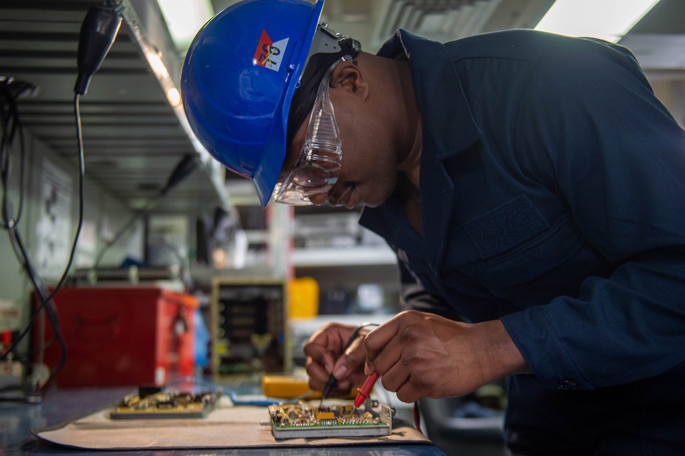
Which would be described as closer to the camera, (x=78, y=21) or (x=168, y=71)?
(x=78, y=21)

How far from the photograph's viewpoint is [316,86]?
2.99ft

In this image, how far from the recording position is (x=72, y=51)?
1.03 metres

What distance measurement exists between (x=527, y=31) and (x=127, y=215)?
190cm

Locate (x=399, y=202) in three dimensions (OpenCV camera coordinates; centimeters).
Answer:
(13, -6, 117)

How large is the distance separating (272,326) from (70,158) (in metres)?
1.05

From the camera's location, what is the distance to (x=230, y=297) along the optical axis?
7.47 ft

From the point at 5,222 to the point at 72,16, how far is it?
0.54 m

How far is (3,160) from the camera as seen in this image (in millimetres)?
1270

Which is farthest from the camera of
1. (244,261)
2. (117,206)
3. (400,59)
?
(244,261)

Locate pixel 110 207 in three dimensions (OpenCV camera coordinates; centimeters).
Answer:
(-93, -8, 210)

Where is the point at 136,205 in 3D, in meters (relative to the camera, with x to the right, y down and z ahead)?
(-0.91, -0.10, 2.29)

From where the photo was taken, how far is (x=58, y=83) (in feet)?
3.77

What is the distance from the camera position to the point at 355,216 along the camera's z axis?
10.8 feet

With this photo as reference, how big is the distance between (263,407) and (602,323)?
0.71 metres

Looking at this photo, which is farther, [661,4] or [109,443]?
[661,4]

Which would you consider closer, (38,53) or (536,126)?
(536,126)

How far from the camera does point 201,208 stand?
2.39 meters

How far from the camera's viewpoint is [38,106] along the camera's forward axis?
1.28 meters

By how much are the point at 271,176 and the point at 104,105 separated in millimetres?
608

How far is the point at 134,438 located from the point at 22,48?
765 millimetres

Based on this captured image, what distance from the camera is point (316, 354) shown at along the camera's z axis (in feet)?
3.75

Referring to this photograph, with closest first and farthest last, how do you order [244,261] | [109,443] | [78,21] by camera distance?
1. [109,443]
2. [78,21]
3. [244,261]
